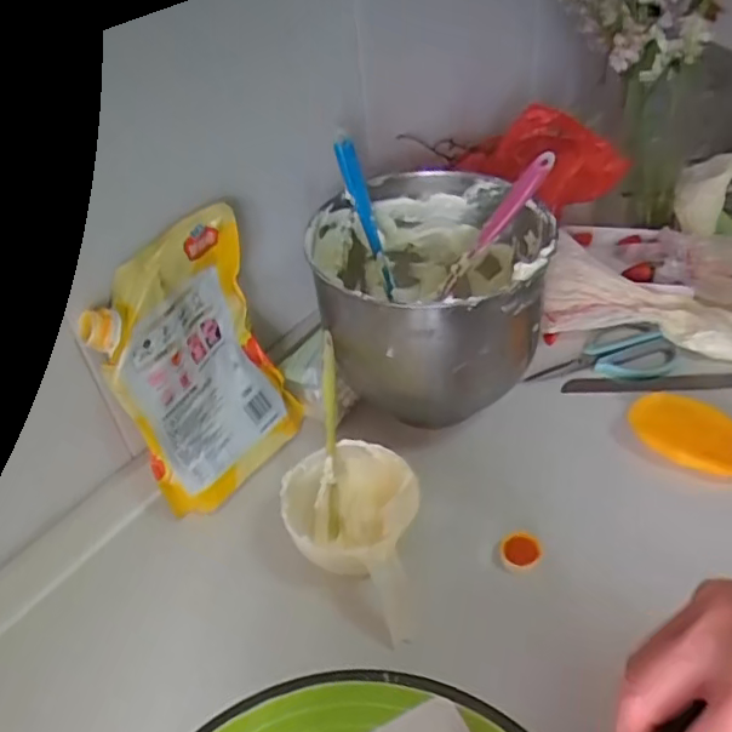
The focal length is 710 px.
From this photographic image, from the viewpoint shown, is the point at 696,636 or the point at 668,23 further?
the point at 668,23

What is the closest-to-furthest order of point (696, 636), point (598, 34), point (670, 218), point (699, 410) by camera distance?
point (696, 636), point (699, 410), point (598, 34), point (670, 218)

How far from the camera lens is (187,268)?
24.75 inches

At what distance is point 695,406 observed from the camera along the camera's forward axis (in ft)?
2.313

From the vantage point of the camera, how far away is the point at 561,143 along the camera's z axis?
2.850 feet

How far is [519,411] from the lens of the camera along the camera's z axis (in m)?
0.780

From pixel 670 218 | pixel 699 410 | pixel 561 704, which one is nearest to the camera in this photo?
pixel 561 704

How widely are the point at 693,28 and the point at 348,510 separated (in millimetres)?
694

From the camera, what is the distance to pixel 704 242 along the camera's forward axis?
2.688 feet

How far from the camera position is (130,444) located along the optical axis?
0.680 meters

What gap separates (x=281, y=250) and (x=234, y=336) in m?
0.119

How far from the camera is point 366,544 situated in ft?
1.965

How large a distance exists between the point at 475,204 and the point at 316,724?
1.672ft

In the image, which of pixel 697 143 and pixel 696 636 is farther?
pixel 697 143

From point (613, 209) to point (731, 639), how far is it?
0.790 m

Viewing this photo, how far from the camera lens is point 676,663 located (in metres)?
0.281

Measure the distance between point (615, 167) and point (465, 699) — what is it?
0.609 m

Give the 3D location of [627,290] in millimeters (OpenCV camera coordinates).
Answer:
(307, -89, 830)

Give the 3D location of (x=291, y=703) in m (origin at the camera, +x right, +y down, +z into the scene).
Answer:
(-0.045, 0.206, 0.430)

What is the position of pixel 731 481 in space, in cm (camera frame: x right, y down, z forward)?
(35.1, 11.1, 67.7)

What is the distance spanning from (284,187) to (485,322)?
0.902 ft

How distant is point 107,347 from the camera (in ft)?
1.925

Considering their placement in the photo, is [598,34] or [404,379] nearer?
[404,379]
